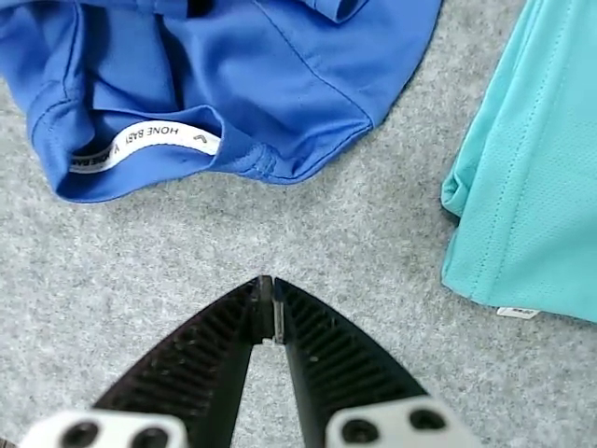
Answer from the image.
**Between the blue shirt at pixel [234, 76] and point [335, 345], which is at greater depth?**
The blue shirt at pixel [234, 76].

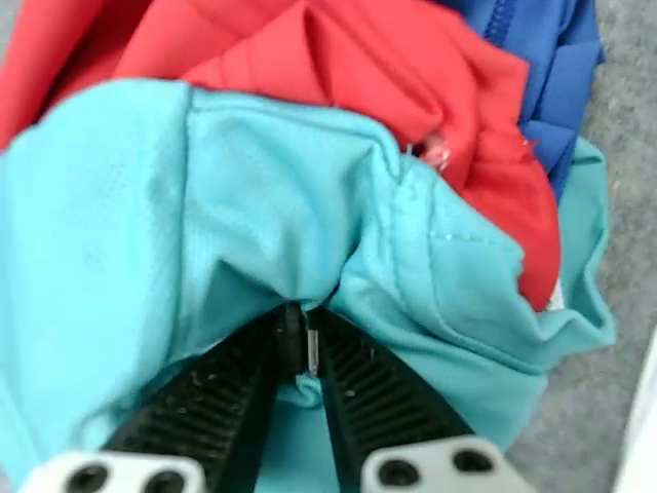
**Between point [614, 447] and the teal shirt at pixel [205, 205], which is at greater depth?**
Point [614, 447].

